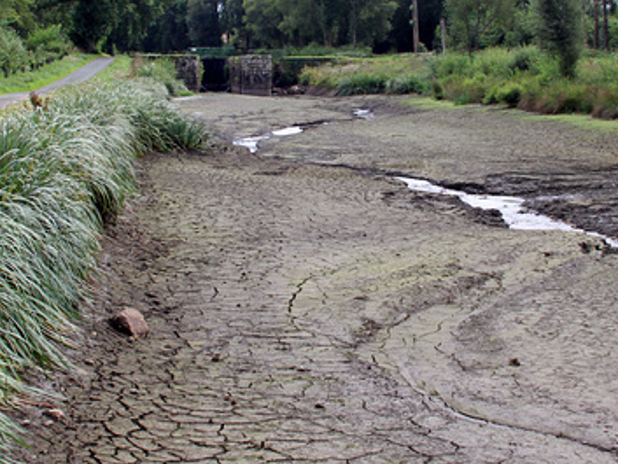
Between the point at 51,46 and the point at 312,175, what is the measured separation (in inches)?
1895

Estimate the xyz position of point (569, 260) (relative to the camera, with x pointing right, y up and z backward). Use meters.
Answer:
(2.44, -0.26, -7.56)

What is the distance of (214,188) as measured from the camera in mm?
11842

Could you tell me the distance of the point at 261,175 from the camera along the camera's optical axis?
13.3 meters

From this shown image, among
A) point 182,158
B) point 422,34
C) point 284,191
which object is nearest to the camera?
point 284,191

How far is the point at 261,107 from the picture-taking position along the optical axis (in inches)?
1317

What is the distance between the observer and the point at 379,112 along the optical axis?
30.4m

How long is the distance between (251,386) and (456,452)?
1.41 m

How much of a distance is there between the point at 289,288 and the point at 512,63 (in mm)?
24434

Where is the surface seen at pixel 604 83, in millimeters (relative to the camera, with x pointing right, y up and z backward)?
(8086, 4063, -21712)

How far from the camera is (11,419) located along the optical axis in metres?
4.05

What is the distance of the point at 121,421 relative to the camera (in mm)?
4418

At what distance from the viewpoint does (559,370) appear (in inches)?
198

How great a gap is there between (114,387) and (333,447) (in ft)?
4.77

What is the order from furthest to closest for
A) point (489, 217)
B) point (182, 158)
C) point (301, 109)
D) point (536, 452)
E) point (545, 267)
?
point (301, 109), point (182, 158), point (489, 217), point (545, 267), point (536, 452)

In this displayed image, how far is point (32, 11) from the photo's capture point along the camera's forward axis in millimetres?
64399

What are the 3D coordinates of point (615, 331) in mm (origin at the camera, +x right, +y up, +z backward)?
(2152, -703, -5661)

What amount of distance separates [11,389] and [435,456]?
2.11 metres

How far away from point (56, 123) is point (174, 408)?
5079 millimetres

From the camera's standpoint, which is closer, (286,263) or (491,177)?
(286,263)

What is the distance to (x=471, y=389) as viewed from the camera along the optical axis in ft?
15.7
